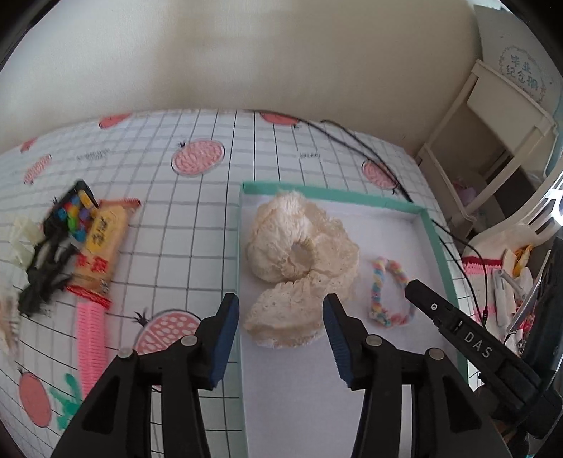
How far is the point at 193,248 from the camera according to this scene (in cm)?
18.6

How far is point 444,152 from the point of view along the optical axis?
41.8 centimetres

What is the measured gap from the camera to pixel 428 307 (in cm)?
13.4

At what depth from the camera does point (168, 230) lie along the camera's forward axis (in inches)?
7.46

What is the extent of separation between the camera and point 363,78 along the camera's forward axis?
0.327m

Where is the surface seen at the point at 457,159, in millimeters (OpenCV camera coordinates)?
(464, -195, 424)

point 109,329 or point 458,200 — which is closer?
point 109,329

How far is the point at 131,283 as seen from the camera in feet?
0.508

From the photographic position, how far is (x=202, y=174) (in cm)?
23.4

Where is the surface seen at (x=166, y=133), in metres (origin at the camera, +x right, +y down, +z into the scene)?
(-0.163, -0.139, 0.263)

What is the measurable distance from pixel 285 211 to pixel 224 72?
325 mm

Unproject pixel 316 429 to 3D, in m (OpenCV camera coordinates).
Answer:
(0.029, 0.157, 0.119)

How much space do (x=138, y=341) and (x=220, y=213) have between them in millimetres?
141

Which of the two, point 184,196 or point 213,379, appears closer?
point 213,379

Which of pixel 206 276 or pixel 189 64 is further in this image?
pixel 189 64

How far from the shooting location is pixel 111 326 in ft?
0.425

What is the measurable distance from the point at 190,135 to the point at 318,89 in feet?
0.827

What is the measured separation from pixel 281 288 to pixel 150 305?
110 millimetres

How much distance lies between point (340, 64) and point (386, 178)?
0.228m

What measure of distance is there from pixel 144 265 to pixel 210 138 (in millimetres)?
187

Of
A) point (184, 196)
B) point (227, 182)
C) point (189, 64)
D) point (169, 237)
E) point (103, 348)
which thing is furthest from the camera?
point (189, 64)

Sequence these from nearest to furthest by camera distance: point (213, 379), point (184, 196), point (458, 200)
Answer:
point (213, 379) → point (184, 196) → point (458, 200)

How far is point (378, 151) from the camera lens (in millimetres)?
345
